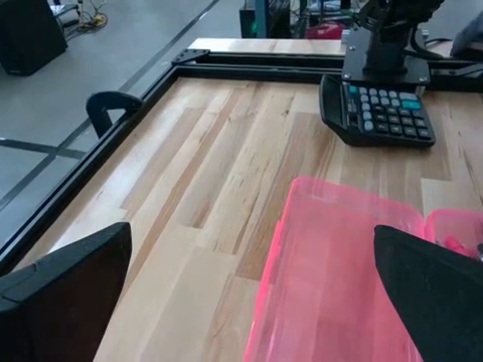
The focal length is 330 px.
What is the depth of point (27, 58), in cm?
281.6
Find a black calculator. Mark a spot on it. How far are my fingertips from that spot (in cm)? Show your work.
Where the fingertips would meet: pixel (260, 240), depth ≈ 11.0 cm
Black calculator: pixel (375, 116), depth ≈ 42.2 cm
Ahead = object depth − fingertip depth = 42.2 − 11.0 = 31.2 cm
Right of the fingertips ≈ 18.0 cm
Down from the fingertips ≈ -10.7 cm
Distance = √(ahead² + right² + down²) = √(31.2² + 18.0² + (-10.7)²) = 37.6 cm
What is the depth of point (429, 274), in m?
0.081
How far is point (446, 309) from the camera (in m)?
0.076
